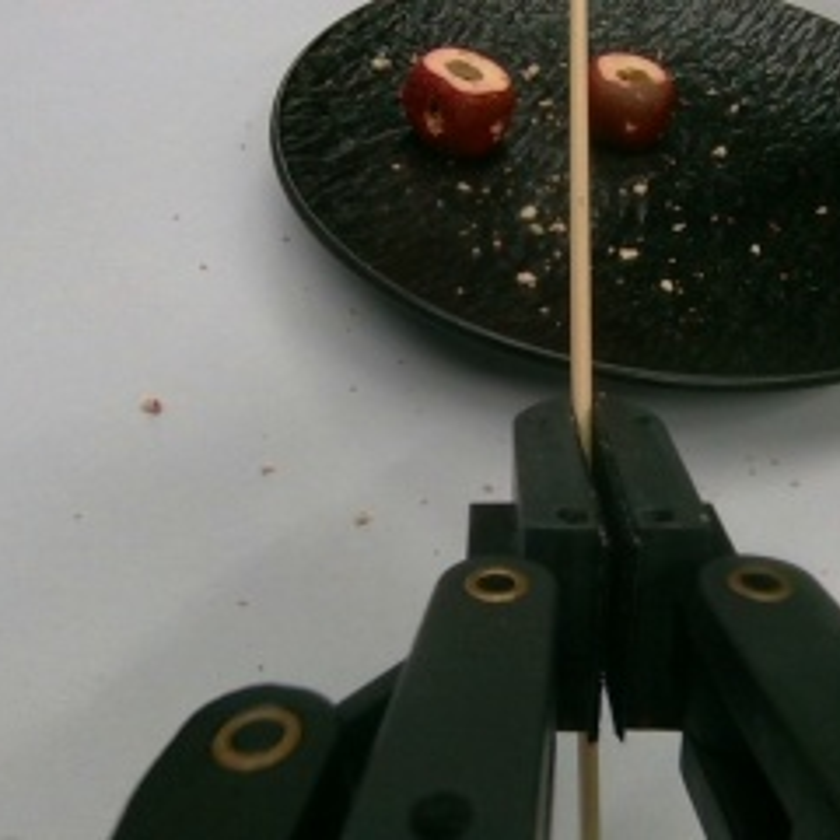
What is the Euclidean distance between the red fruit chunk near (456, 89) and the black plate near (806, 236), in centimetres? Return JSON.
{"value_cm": 10}
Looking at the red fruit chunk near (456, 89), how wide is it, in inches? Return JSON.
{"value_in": 1}
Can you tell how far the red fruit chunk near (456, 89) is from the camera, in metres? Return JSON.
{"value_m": 0.20}
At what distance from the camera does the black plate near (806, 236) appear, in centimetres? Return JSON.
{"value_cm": 21}
